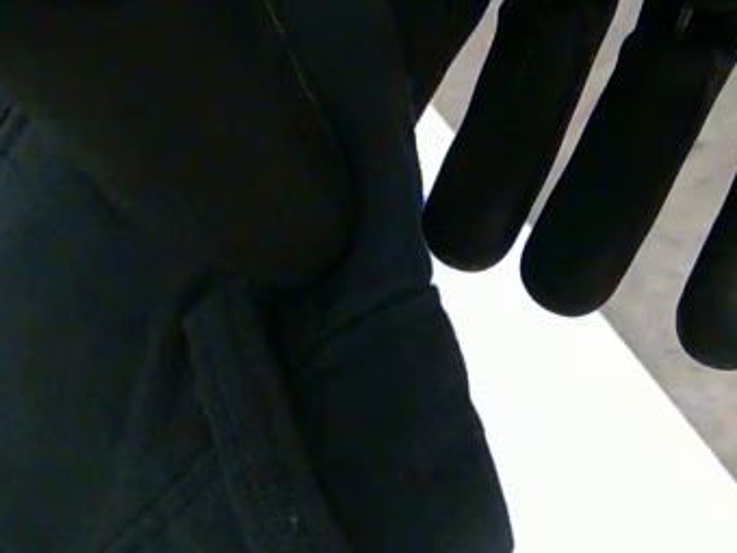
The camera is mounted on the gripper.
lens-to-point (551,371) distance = 0.617 meters.
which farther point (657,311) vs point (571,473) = Point (657,311).
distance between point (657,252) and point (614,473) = 0.207 meters.
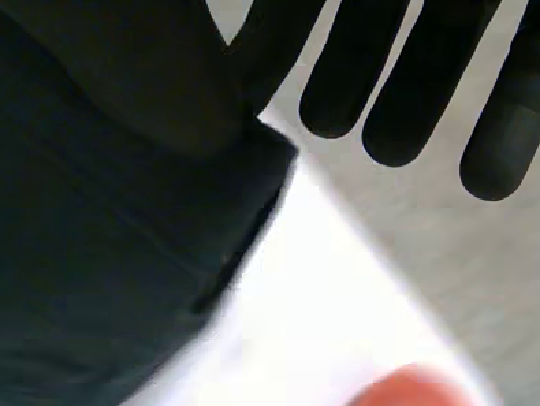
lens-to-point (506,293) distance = 0.606 meters.
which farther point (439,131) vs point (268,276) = Point (439,131).
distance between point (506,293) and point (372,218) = 0.178 meters.
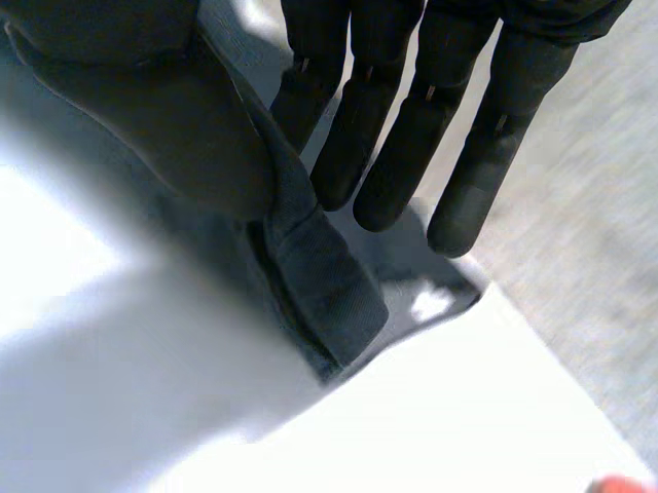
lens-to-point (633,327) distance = 0.521 meters.
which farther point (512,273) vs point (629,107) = Point (512,273).
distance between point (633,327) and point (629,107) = 0.280 meters.
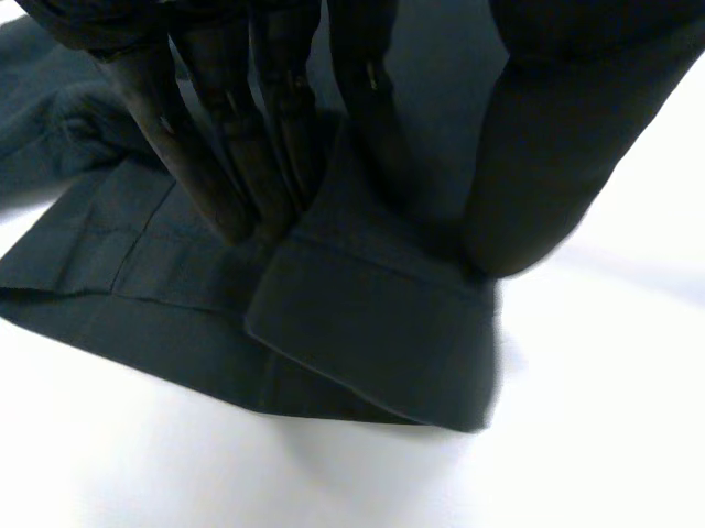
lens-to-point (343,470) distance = 0.205 meters.
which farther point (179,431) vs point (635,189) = Point (635,189).
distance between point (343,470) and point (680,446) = 0.167 meters.
